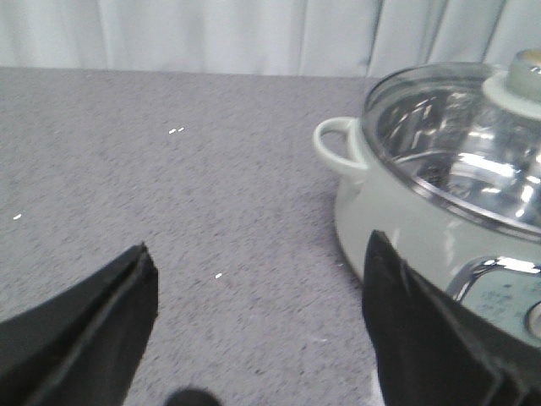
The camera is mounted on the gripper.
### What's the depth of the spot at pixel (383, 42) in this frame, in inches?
26.1 inches

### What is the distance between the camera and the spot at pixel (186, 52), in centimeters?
67.5 centimeters

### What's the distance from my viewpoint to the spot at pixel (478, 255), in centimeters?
25.6 centimeters

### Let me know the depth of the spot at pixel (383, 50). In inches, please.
26.4 inches

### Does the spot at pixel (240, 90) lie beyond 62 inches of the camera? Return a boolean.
false

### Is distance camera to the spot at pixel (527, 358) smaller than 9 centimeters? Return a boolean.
true

